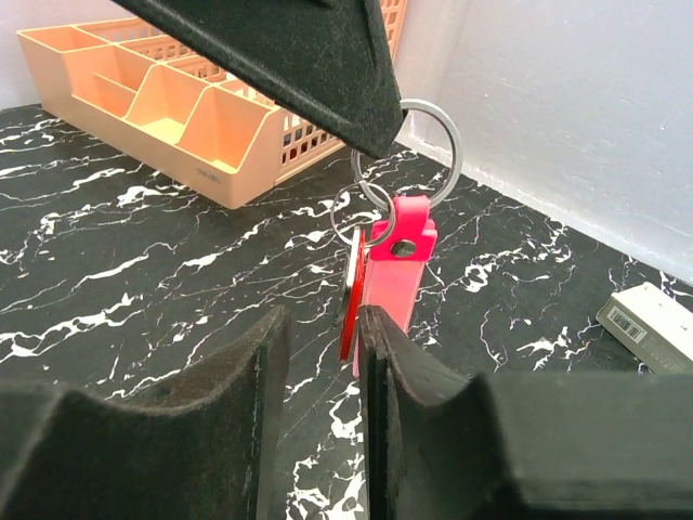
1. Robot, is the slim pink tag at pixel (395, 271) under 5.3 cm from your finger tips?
yes
